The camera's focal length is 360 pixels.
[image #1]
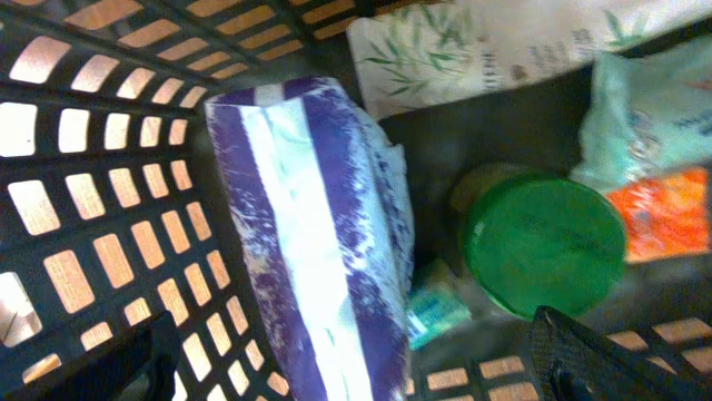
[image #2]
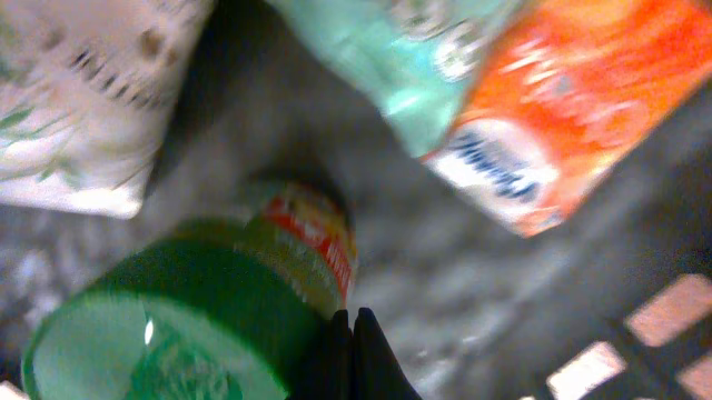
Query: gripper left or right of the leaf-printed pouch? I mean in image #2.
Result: right
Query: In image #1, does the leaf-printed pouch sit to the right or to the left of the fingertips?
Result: right
